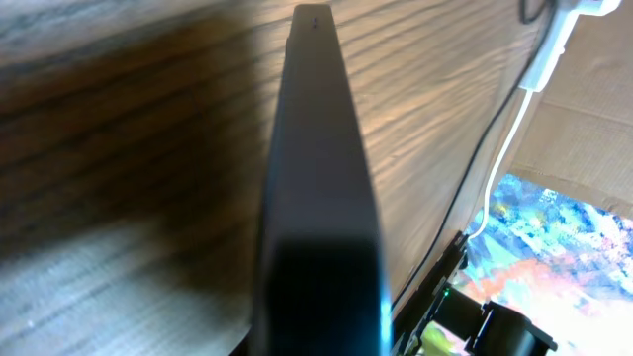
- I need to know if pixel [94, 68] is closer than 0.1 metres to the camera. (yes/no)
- Yes
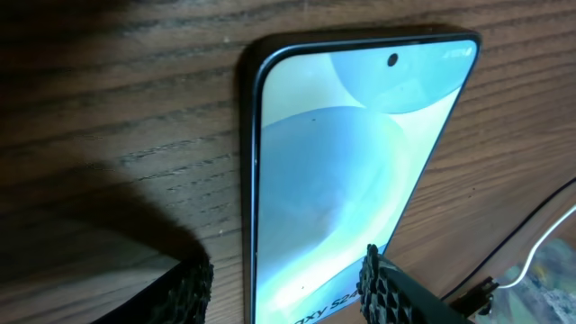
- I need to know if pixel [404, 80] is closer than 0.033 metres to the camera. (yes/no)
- No
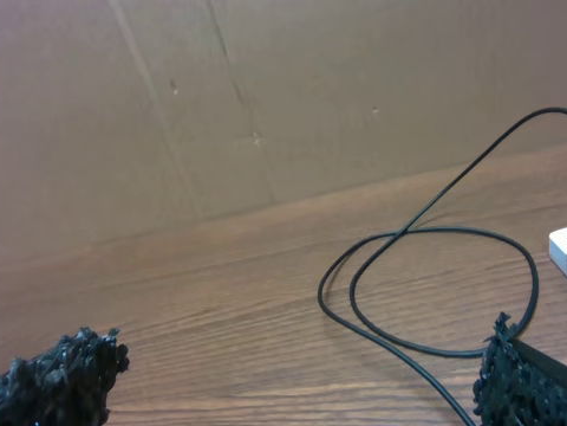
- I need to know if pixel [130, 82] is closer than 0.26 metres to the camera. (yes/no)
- No
